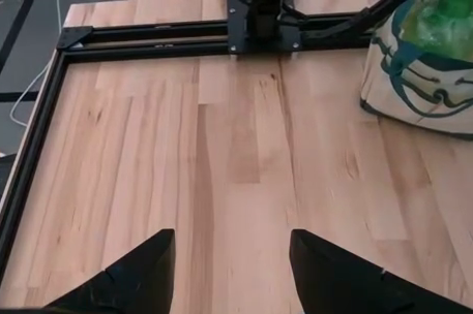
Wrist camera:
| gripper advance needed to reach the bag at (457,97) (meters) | 0.316 |
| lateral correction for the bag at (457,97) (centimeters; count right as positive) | +29.2 |
